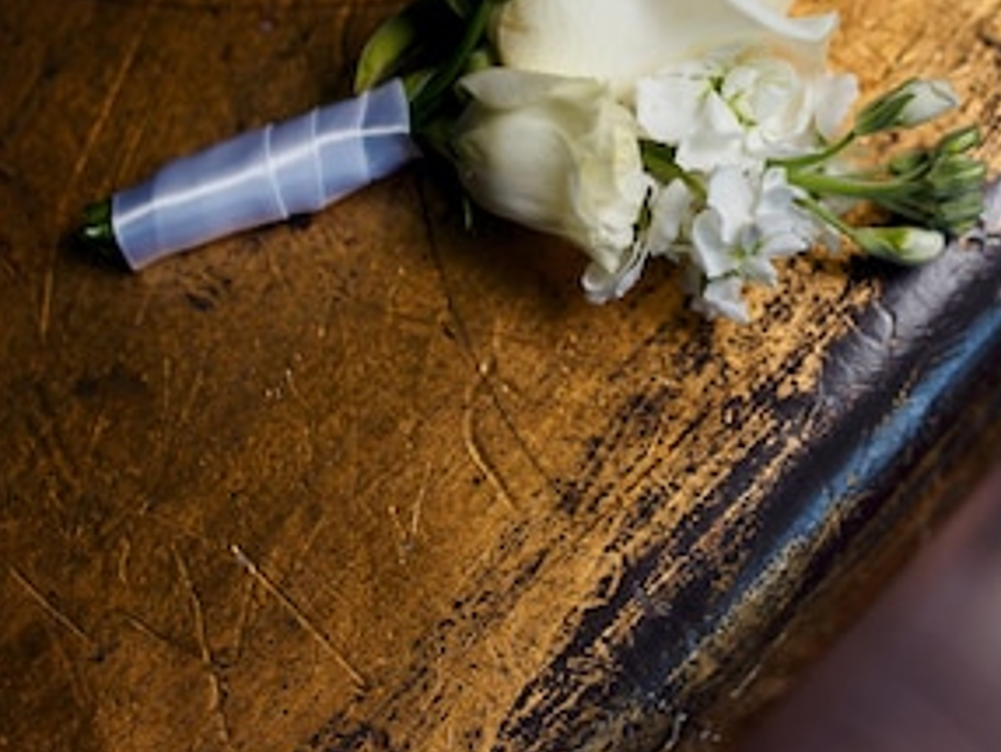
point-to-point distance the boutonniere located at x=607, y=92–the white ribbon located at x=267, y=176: 5.4 cm
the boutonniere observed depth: 38.5 cm
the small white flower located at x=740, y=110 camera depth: 38.8 cm
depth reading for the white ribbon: 40.9 cm
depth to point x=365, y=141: 40.8 cm
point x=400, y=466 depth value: 40.1 cm
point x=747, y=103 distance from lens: 38.9 cm
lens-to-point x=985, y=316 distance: 41.8 cm
